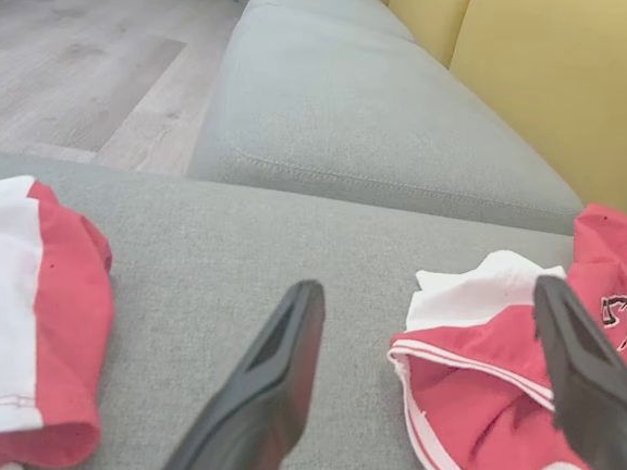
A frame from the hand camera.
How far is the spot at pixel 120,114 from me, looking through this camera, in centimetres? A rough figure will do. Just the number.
154
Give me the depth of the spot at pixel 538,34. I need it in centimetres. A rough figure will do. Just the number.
107
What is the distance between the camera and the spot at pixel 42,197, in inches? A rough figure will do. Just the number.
13
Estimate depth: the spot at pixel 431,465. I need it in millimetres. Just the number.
234
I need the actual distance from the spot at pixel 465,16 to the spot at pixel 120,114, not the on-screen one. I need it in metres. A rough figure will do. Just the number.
1.02
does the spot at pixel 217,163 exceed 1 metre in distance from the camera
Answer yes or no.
No.
